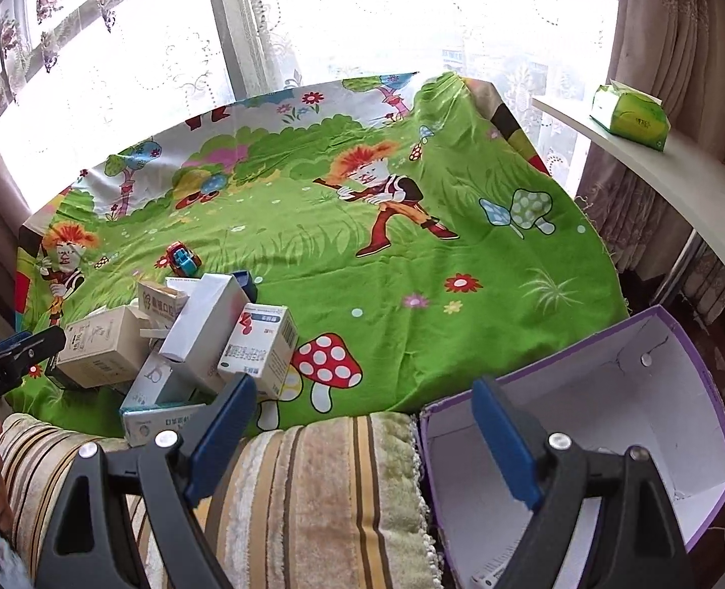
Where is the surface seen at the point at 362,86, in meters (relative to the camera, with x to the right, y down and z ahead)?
(-0.001, -0.435, 0.544)

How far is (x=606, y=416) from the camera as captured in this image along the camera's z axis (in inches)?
10.30

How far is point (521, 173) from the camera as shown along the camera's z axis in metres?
0.316

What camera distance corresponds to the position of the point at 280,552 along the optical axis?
0.104 m

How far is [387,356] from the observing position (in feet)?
0.827

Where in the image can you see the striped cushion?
[320, 522]

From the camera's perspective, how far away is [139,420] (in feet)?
0.538

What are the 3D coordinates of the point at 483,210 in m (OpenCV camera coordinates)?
(0.135, -0.094, 0.321)

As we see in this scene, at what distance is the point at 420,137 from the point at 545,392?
0.383m

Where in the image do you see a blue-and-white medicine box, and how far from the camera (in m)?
[259, 348], 0.224 m

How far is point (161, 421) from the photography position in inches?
7.01

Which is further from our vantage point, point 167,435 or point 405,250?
point 405,250

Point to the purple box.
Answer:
(704,421)

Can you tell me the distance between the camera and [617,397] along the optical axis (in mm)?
272

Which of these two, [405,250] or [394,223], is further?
[394,223]

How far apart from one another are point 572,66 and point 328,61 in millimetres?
609

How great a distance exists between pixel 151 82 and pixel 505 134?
68.5cm

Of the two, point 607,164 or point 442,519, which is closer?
point 442,519

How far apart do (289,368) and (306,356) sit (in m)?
0.018

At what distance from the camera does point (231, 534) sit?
109 mm
